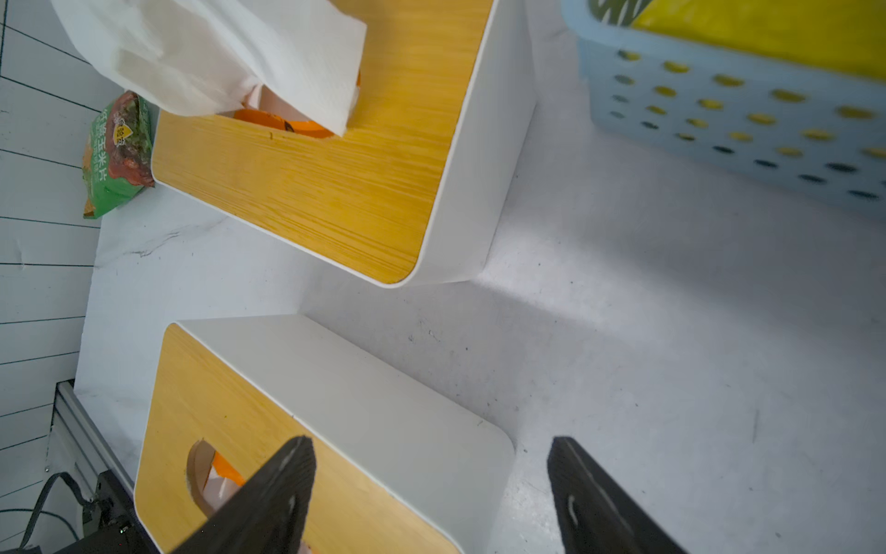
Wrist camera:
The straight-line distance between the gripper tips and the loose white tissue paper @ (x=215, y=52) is 17.3cm.
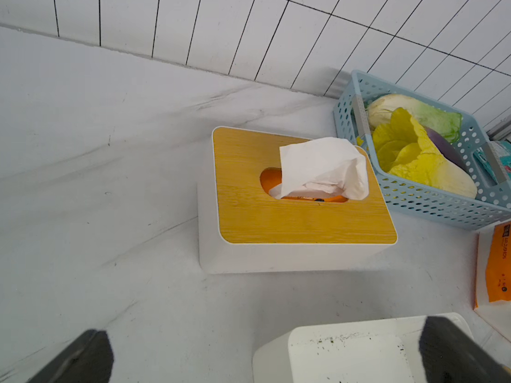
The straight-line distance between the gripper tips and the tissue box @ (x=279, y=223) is 21.2cm.
